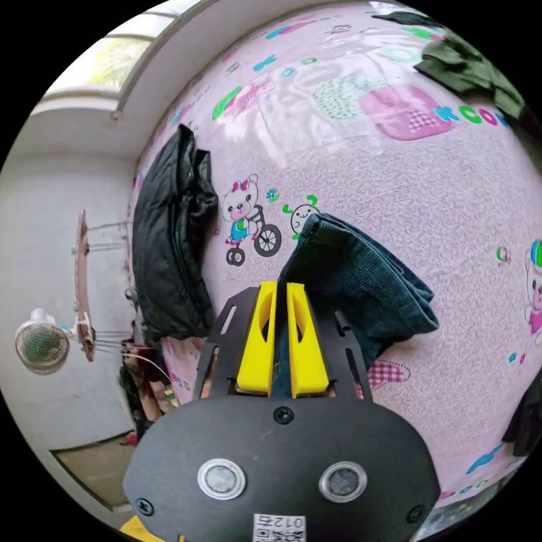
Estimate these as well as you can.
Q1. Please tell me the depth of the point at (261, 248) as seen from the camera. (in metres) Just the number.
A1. 0.300

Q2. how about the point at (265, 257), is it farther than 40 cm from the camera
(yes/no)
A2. no

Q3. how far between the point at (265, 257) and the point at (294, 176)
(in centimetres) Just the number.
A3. 14.6

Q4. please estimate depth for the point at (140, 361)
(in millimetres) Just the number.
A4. 760

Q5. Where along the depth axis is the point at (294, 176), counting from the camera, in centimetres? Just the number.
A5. 25.9

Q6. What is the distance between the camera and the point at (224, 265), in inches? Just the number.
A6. 14.2

